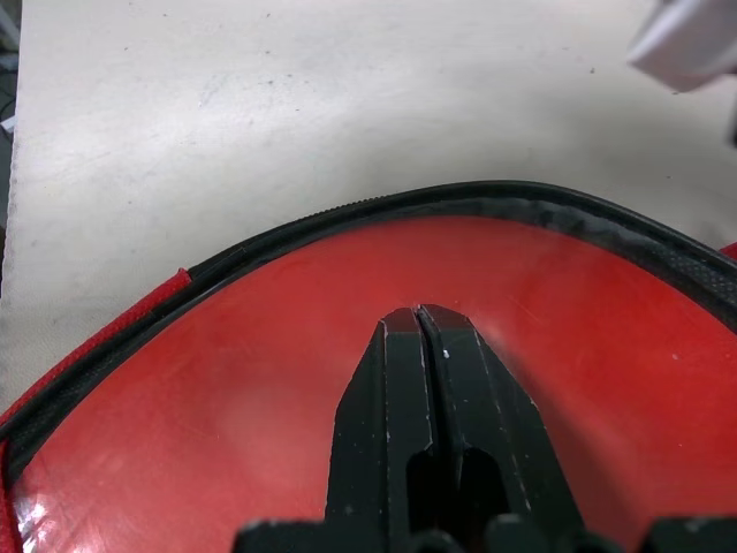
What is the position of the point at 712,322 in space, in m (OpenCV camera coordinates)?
(0.082, 0.011, 0.105)

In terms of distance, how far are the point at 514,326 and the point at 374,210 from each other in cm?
5.0

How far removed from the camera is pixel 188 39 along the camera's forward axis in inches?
8.19

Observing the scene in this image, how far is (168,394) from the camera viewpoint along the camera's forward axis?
0.338 feet

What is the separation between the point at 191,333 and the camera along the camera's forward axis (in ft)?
0.365

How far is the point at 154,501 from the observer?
3.58 inches

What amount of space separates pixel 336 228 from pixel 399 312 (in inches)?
1.55

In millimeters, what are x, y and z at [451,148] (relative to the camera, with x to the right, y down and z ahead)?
(32, -45, 161)

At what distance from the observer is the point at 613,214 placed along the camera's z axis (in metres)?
0.123

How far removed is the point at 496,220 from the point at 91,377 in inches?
4.40

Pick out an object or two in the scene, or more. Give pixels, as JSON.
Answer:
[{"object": "glossy red paddle", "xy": [342, 379]}]

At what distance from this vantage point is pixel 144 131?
0.569 feet

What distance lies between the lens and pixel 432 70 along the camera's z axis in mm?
187

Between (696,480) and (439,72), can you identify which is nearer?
(696,480)

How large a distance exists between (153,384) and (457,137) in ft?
0.415

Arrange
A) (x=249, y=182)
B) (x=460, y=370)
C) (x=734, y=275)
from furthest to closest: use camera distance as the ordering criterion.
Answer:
(x=249, y=182) → (x=734, y=275) → (x=460, y=370)

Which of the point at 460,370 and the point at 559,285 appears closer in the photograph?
the point at 460,370

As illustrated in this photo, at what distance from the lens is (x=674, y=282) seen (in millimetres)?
112
